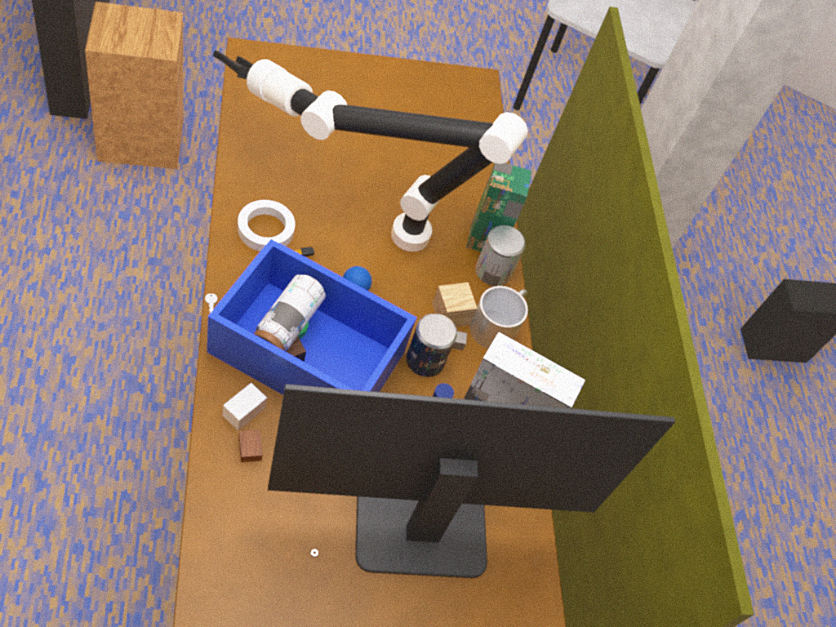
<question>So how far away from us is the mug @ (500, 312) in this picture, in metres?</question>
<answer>Around 1.93 m</answer>
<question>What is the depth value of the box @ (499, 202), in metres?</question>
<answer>Around 1.88 m</answer>
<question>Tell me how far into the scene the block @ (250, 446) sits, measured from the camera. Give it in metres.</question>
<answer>Around 1.66 m</answer>
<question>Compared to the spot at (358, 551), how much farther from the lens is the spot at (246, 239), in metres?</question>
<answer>Around 0.29 m</answer>
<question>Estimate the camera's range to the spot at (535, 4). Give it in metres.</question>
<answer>Around 3.97 m</answer>
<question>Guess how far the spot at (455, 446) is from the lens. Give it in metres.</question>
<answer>Around 1.40 m</answer>
